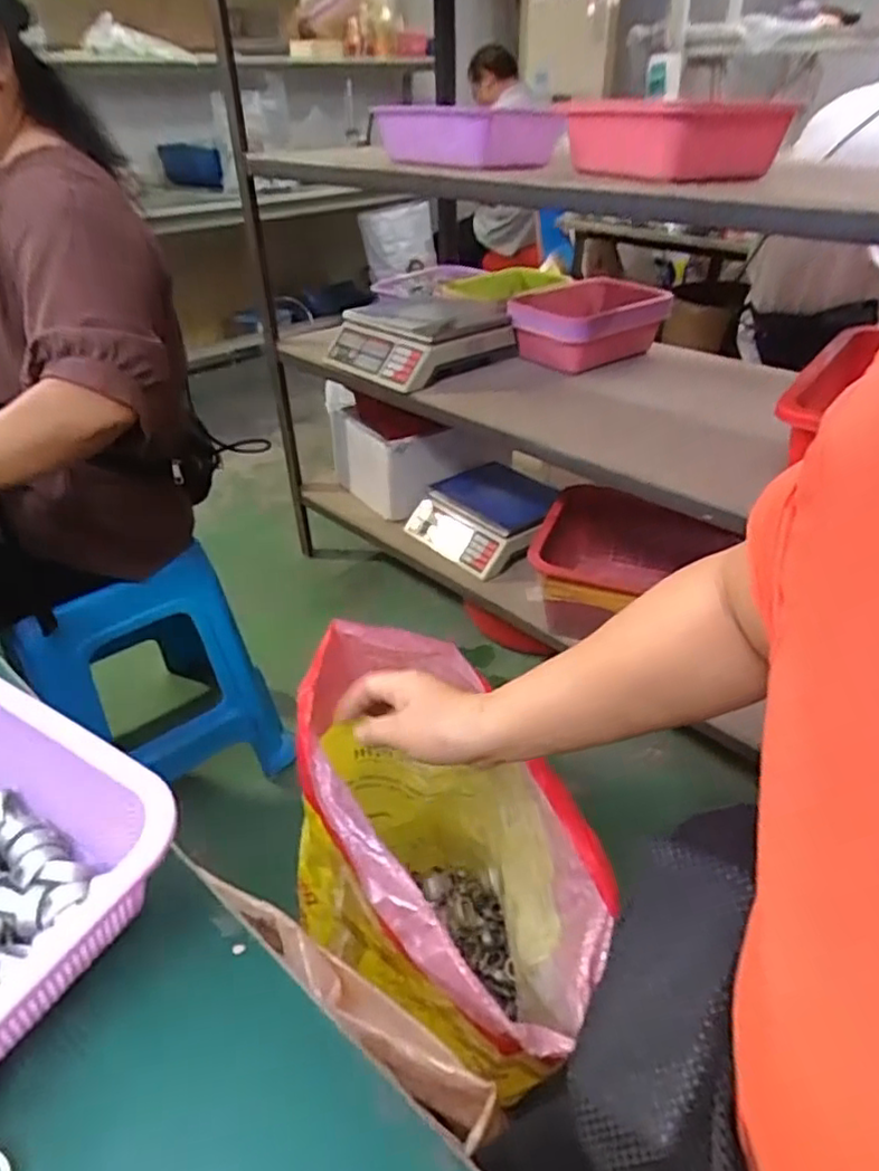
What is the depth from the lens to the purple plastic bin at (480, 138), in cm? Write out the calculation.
Edges: (376, 128), (564, 133)
Real size across the line of sight ~ 25.4 cm
Size in the image = sqrt((564 - 376)**2 + (133 - 128)**2) = 188 px
Focal length ~ 710 px
Distance = focal length * real size / size in the image = 710 * 25.4 / 188 = 95.9 cm
